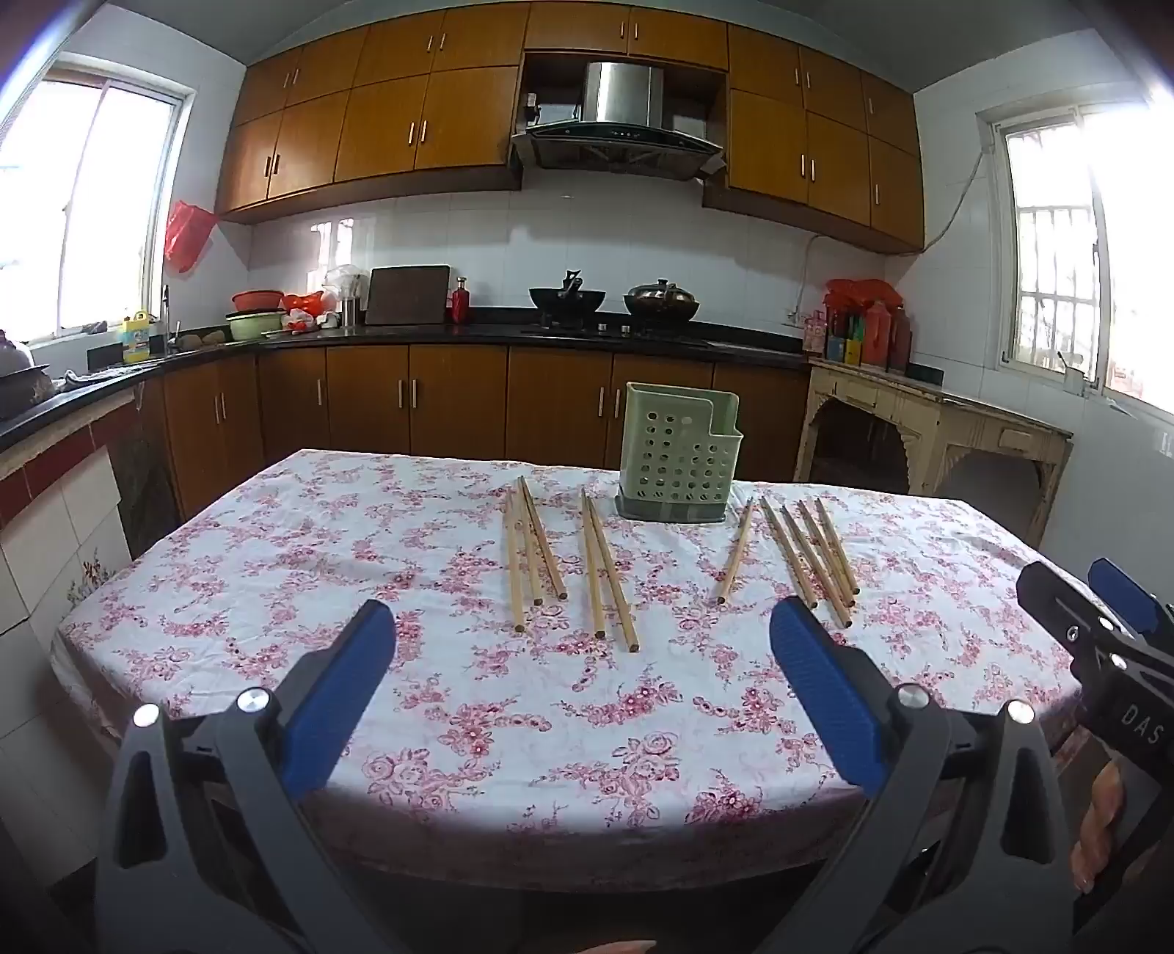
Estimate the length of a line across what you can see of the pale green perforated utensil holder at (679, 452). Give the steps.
Actual span ≈ 13.0 cm
Edge pixels: (622, 449), (737, 460)
Span in the image = √((737 − 622)² + (460 − 449)²) = 116 px
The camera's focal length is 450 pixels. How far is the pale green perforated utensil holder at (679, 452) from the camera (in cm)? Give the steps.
Distance = focal length × actual span / span in the image = 450 × 13.0 / 116 = 50.4 cm
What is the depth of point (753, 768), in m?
0.199
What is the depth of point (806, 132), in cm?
138.9
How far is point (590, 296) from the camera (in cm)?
166.8
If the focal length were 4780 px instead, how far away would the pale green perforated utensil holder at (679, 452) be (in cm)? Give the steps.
Distance = focal length × actual span / span in the image = 4780 × 13.0 / 116 = 535.7 cm
